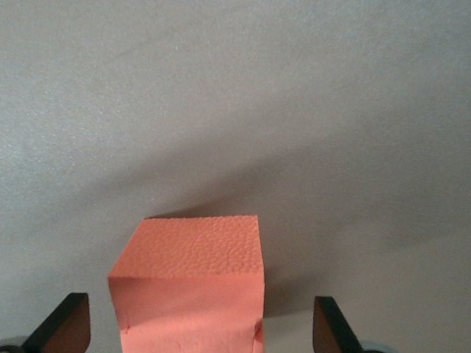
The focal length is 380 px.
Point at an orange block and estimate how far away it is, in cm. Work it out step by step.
Location: (186, 277)
Opposite edges: (117, 315), (262, 309)
Size in the image = √((262 - 117)² + (315 - 309)²) = 145 px
True size ≈ 5.4 cm
Distance from the camera = focal length · true size / size in the image = 380 · 5.4 / 145 = 14.2 cm
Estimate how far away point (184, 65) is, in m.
0.174
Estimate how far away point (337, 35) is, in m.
0.167
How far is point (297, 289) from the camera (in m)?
0.200
